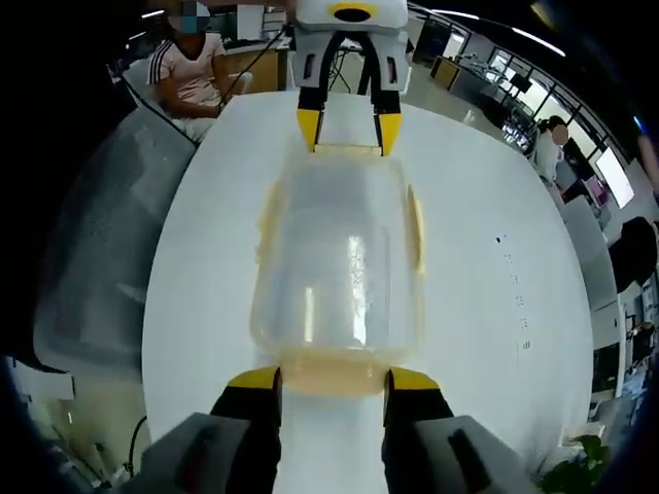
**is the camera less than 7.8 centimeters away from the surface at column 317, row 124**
no

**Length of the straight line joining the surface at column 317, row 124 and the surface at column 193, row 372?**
About 29.6 centimeters.

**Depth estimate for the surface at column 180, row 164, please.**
That's 31.5 centimeters.

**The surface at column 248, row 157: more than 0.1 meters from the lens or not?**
yes

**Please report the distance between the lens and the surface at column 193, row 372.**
It's 19.3 centimeters away.

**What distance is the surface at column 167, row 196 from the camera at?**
It's about 28.8 centimeters away.

